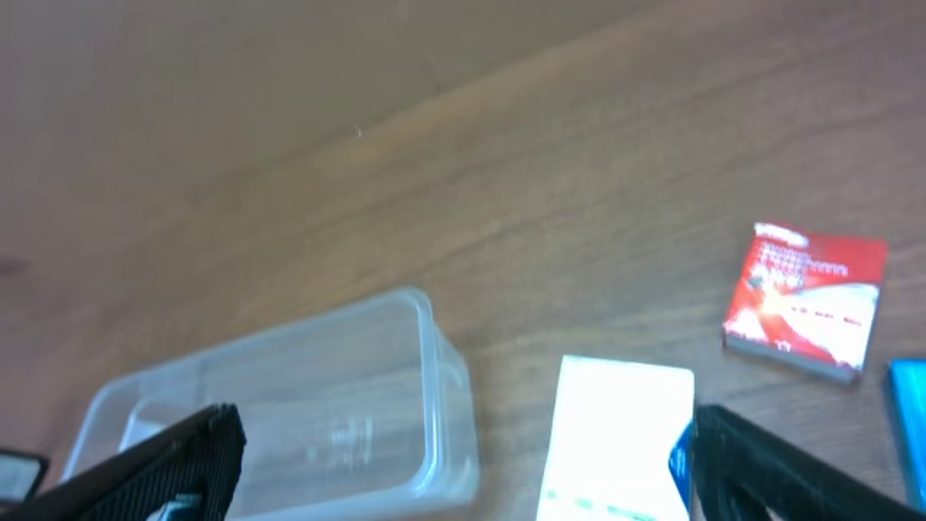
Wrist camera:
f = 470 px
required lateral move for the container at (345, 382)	left
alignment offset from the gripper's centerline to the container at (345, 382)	left 0.105 m; down 0.210 m
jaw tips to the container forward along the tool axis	0.270 m
